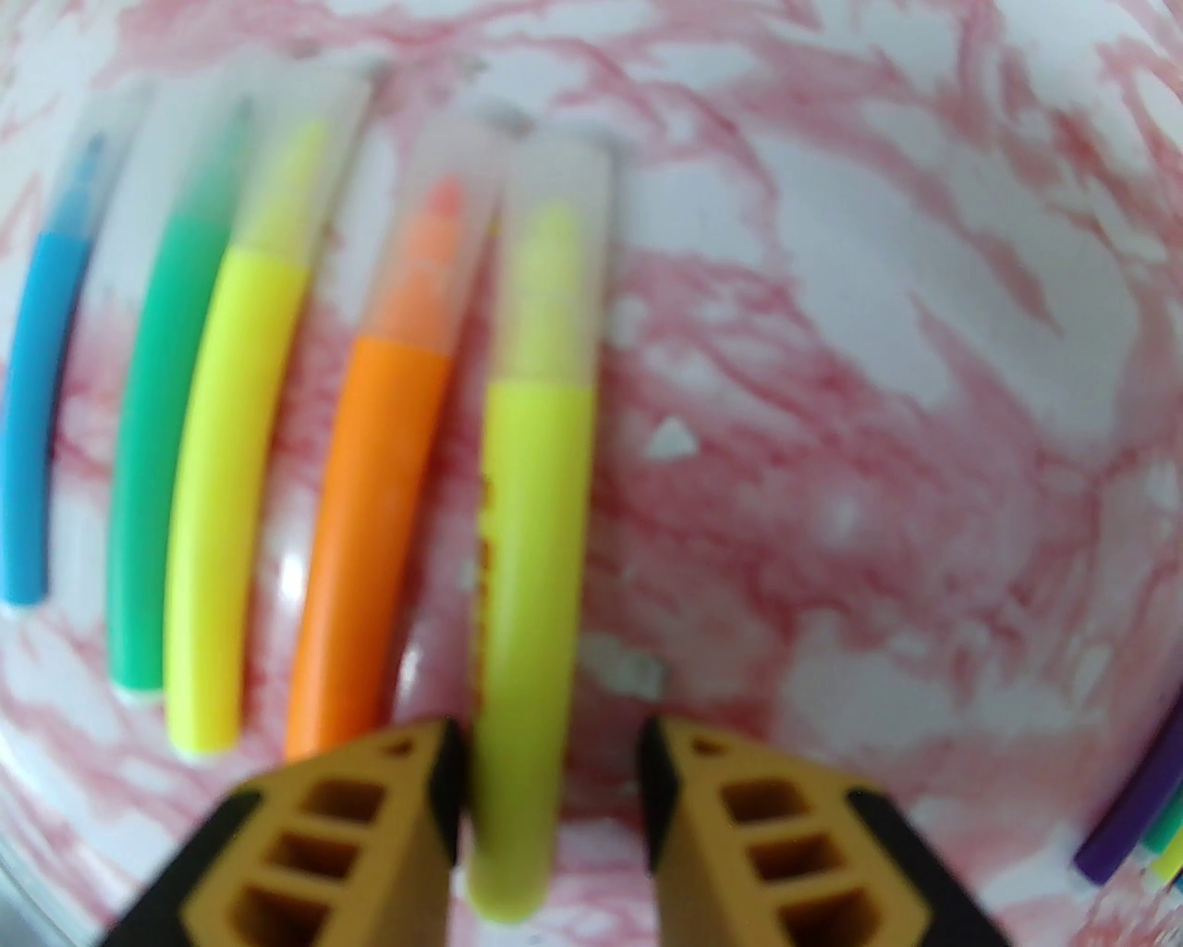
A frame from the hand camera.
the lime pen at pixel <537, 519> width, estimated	0.6 in
